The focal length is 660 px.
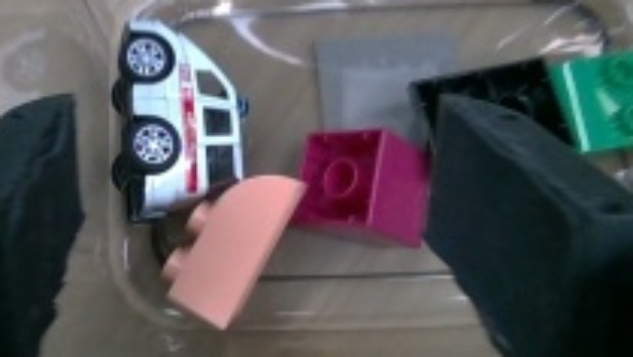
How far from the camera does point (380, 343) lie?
23.3cm

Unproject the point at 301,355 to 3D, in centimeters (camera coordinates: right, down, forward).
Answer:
(-0.6, 5.9, 22.8)

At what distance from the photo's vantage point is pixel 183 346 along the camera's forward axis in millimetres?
223

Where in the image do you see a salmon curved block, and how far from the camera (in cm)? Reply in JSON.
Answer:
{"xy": [234, 249], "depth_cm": 19.6}

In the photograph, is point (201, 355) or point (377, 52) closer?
point (201, 355)

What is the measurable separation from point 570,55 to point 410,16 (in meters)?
0.061

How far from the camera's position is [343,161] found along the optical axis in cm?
21.8

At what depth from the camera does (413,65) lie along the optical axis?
9.97 inches

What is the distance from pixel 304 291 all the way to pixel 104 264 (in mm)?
69

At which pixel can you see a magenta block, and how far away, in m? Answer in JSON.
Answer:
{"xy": [352, 189], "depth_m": 0.212}

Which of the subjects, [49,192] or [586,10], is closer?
[49,192]

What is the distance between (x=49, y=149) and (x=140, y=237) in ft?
0.484

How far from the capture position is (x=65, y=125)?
0.091 m

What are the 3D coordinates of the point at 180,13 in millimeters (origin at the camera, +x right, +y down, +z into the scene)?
(-52, -63, 244)

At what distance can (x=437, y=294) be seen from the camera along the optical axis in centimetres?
23.7

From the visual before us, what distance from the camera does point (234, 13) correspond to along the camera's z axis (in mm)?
247

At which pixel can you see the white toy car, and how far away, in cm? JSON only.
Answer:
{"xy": [177, 119], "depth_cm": 19.4}

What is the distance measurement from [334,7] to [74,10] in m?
0.104

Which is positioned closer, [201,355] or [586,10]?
[201,355]

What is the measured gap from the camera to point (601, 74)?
23.7cm
